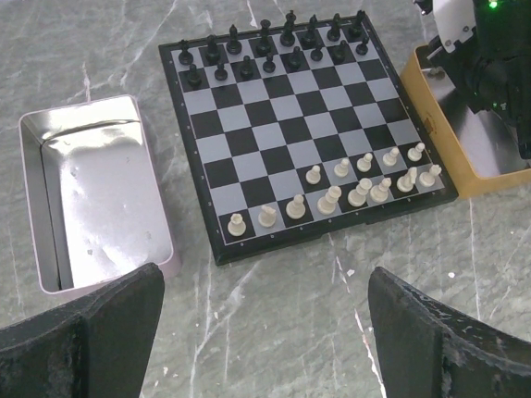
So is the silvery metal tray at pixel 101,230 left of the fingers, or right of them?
left
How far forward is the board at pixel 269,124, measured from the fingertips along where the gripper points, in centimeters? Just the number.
29.7
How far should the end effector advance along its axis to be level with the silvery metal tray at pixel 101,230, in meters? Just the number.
0.169
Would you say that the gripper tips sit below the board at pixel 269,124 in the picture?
yes
